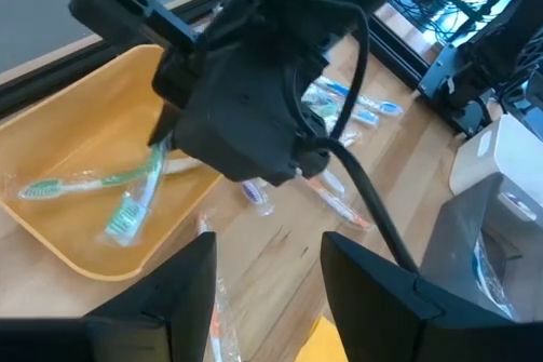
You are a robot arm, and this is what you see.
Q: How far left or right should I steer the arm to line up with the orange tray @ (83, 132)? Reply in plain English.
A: The lateral shift required before the jaws line up with the orange tray is 6.5 inches left.
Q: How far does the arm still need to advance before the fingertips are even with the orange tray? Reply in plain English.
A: The fingertips would draw even with the orange tray after a forward move of 9.2 inches.
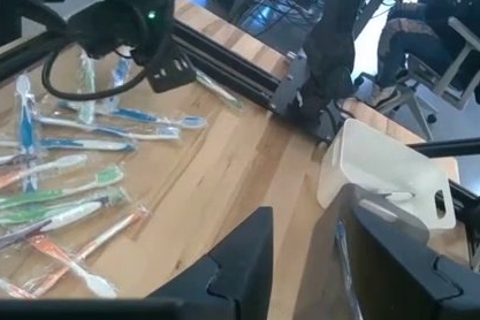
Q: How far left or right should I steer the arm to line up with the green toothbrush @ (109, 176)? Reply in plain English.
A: The lateral shift required before the jaws line up with the green toothbrush @ (109, 176) is 8.3 inches left.
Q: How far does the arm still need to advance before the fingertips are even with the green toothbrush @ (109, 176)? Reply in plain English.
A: The fingertips would draw even with the green toothbrush @ (109, 176) after a forward move of 11.7 inches.
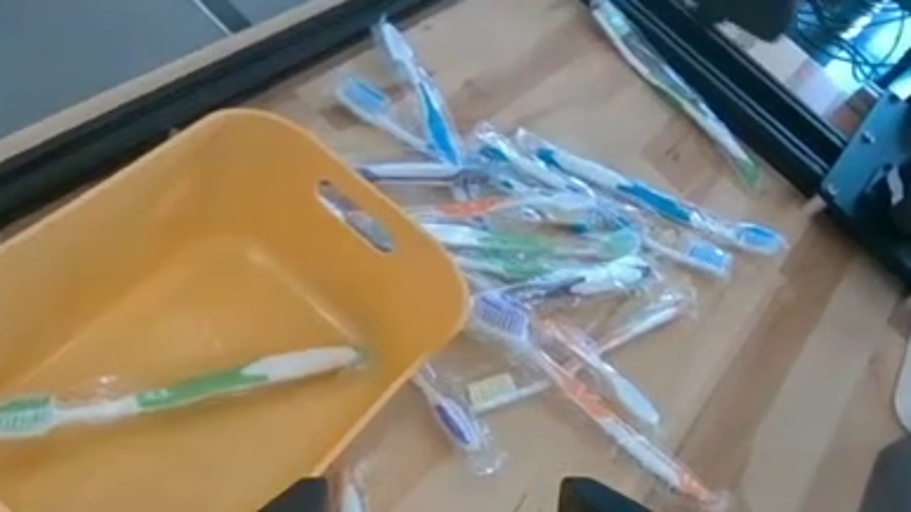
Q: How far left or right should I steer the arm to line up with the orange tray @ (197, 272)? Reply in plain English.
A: The lateral shift required before the jaws line up with the orange tray is 4.2 inches left.
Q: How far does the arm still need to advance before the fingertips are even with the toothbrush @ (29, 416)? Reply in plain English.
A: The fingertips would draw even with the toothbrush @ (29, 416) after a forward move of 7.0 inches.
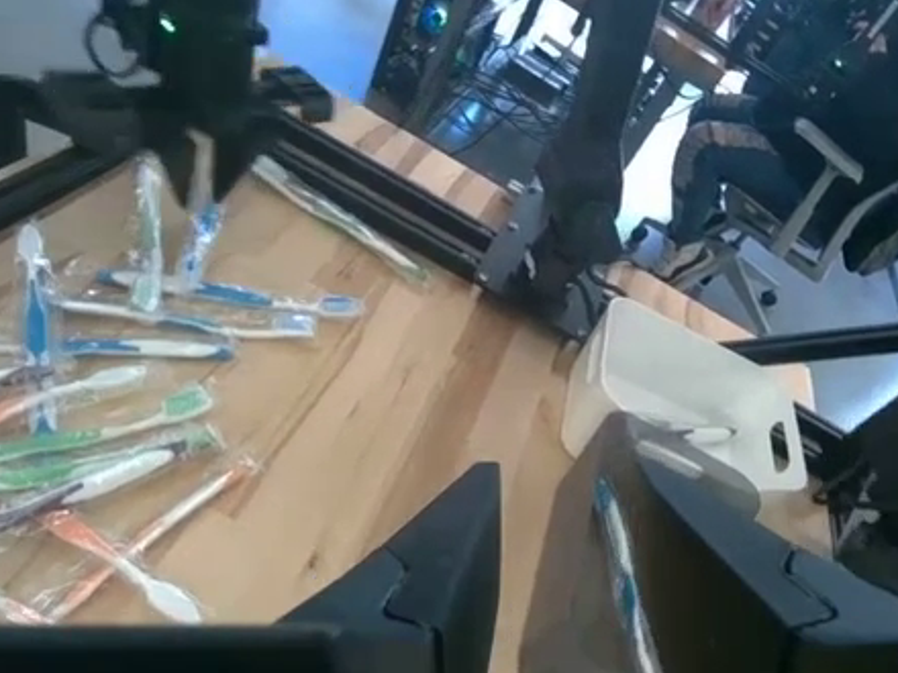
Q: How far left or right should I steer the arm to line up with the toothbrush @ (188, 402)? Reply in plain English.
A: The lateral shift required before the jaws line up with the toothbrush @ (188, 402) is 8.8 inches left.
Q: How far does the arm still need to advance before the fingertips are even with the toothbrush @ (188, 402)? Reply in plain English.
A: The fingertips would draw even with the toothbrush @ (188, 402) after a forward move of 11.6 inches.
